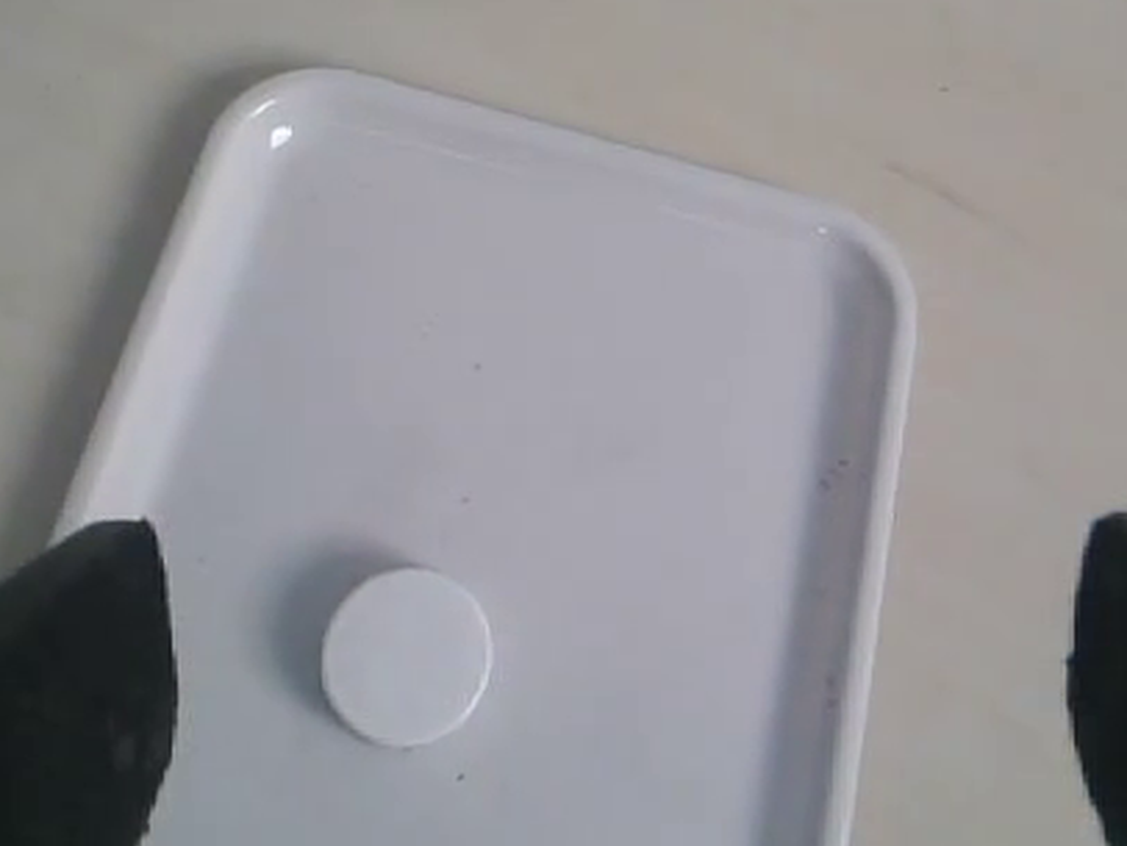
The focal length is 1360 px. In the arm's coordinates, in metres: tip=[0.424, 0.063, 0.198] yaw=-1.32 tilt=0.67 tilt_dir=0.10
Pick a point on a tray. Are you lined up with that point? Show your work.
Tray: pixel (642, 459)
Spot straight below the gripper: (487, 647)
Error right in the image ≈ 0.039 m
Error up in the image ≈ 0.046 m
Image right, in the arm's axes = (cos(yaw), sin(yaw)) = (cos(-1.32), sin(-1.32)) = (0.248, -0.969)
Image up, in the arm's axes = (-sin(yaw), cos(yaw)) = (0.969, 0.248)
Move = error right × image right + error up × image up = 0.039 × (0.248, -0.969) + 0.046 × (0.969, 0.248) = (0.054, -0.026) m
New position = tip + move = (0.424, 0.063) + (0.054, -0.026) = (0.478, 0.037) m
Length of the move = √(0.054² + (-0.026)²) = 0.060 m
Lined up (within 0.02 m)? 0.060 ≥ 0.02, so no
